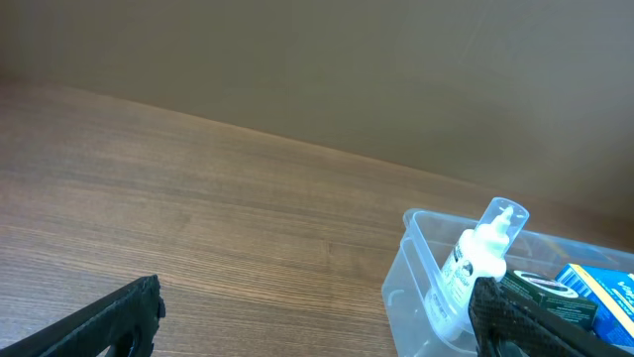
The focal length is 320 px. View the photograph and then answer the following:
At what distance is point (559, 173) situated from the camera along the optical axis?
0.68 m

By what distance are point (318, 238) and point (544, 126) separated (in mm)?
523

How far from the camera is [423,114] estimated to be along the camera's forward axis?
1.960ft

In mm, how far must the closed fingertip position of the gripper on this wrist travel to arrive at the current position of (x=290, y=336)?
203

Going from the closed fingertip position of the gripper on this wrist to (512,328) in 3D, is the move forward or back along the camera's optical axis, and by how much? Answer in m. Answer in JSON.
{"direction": "back", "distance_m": 0.020}

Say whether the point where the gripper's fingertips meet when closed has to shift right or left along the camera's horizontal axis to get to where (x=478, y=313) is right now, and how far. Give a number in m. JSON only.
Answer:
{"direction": "right", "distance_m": 0.046}

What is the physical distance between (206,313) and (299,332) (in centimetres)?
8.0

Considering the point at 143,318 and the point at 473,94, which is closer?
the point at 143,318

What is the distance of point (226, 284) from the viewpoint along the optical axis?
29.7 centimetres

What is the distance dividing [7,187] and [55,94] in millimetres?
260

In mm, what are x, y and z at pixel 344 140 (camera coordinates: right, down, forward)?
(49, -75, 621)

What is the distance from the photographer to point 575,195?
710 millimetres

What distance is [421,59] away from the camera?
54.4 cm

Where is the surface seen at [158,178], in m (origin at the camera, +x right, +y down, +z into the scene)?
(-0.202, 0.000, 0.402)

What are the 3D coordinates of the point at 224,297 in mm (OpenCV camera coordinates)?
(-84, 105, 284)

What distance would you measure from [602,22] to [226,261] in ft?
2.24

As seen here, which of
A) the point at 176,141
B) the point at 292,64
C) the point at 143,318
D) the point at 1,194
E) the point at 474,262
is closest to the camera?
the point at 143,318

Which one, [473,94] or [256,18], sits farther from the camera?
[473,94]

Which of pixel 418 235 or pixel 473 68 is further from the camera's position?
pixel 473 68

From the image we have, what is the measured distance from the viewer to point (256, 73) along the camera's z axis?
550 mm

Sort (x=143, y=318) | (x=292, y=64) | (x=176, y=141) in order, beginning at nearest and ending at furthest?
(x=143, y=318)
(x=176, y=141)
(x=292, y=64)

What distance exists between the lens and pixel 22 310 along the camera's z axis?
0.23 meters

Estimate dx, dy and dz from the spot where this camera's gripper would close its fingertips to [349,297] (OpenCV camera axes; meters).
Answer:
(0.032, 0.086, 0.230)

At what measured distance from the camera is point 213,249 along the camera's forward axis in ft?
1.08

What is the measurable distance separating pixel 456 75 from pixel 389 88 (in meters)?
0.12

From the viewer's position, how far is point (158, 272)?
287 millimetres

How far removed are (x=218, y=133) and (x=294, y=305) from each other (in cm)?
35.3
